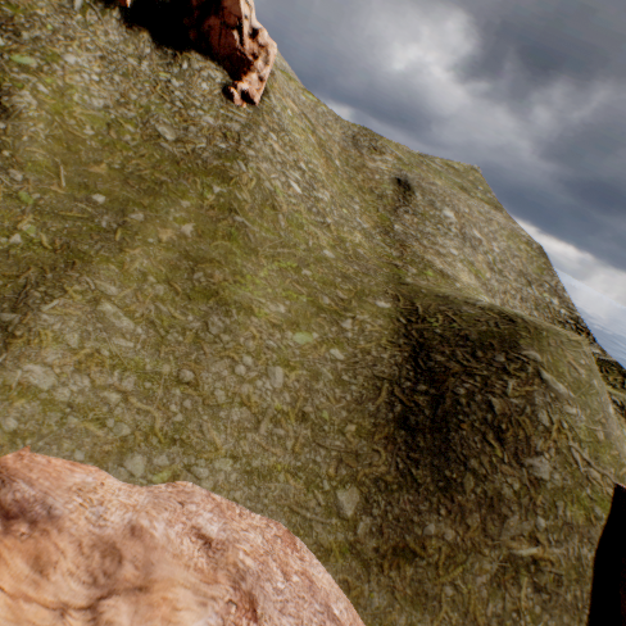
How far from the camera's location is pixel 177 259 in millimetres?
25473

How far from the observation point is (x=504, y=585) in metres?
19.3

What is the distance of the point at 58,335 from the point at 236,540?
40.4 ft

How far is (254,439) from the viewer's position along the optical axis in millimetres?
20036

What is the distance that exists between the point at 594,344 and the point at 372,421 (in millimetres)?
40220

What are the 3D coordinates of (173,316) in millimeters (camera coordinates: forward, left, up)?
(22555, 7841, -233)

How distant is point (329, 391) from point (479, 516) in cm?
983

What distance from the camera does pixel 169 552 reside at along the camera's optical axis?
14164 millimetres

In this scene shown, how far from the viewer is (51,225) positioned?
23328mm

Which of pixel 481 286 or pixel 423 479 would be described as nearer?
pixel 423 479

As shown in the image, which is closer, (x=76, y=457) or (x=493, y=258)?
(x=76, y=457)

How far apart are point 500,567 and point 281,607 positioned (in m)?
11.6

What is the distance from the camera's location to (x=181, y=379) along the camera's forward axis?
20.3m

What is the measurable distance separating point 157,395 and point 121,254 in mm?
9421

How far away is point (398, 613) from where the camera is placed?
17.2 m

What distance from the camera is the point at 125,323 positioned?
2072 cm

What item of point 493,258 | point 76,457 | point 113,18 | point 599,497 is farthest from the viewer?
point 493,258

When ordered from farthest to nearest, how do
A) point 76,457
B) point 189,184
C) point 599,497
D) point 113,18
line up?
point 113,18, point 189,184, point 599,497, point 76,457

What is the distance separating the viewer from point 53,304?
63.9 feet

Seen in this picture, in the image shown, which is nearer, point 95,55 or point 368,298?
point 368,298

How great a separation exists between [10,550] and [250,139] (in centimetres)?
3511

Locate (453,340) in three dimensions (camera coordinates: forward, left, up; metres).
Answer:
(27.51, -9.08, -1.92)

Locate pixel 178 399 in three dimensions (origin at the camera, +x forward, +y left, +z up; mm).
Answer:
(19445, 6608, -4291)
